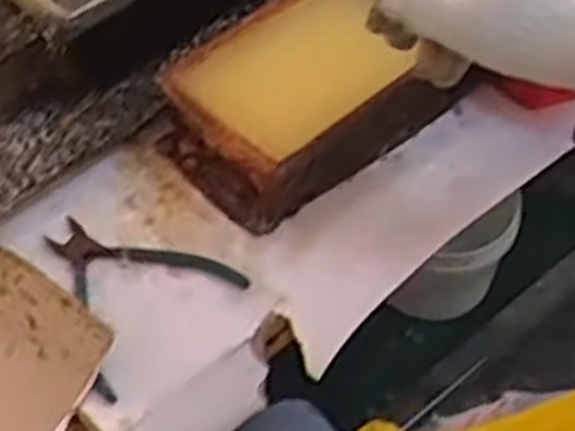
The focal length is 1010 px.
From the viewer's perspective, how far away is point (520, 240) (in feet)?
5.232

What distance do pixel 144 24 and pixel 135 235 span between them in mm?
435

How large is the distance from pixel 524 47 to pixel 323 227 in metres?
0.236

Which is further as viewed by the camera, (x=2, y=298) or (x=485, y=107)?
(x=485, y=107)

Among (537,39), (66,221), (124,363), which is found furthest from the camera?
(66,221)

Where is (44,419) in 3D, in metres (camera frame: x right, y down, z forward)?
(-0.163, 0.137, 0.676)

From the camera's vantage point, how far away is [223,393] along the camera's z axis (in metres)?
0.697

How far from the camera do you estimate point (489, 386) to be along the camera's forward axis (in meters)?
1.611

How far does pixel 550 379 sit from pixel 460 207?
3.322 feet

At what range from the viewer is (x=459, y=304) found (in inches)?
65.07

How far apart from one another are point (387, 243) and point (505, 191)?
0.337ft

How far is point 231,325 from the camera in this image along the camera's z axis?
0.710 meters

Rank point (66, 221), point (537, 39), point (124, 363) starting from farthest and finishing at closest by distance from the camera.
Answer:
point (66, 221)
point (124, 363)
point (537, 39)

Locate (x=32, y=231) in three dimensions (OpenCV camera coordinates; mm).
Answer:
(-190, 12, 745)

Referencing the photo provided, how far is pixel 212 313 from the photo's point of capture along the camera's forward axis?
71.2cm

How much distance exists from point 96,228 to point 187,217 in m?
0.069

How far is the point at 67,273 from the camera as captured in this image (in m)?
0.729

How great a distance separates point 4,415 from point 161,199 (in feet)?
0.647

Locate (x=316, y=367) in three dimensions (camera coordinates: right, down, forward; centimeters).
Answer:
(1.9, 10.3, 69.7)

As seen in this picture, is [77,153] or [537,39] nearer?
[537,39]

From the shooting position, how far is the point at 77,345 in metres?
0.671

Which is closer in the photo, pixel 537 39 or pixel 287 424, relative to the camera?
pixel 537 39

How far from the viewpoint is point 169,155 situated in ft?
2.609
